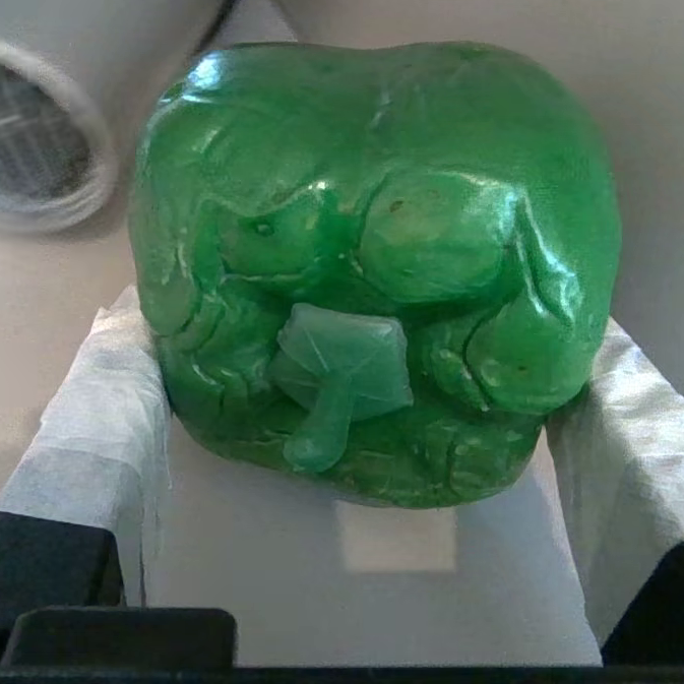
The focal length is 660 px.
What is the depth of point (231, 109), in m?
0.08
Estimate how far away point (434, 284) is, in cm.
7.9
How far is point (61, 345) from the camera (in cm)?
15.1
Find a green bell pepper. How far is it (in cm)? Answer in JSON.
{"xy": [374, 258], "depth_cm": 7.9}
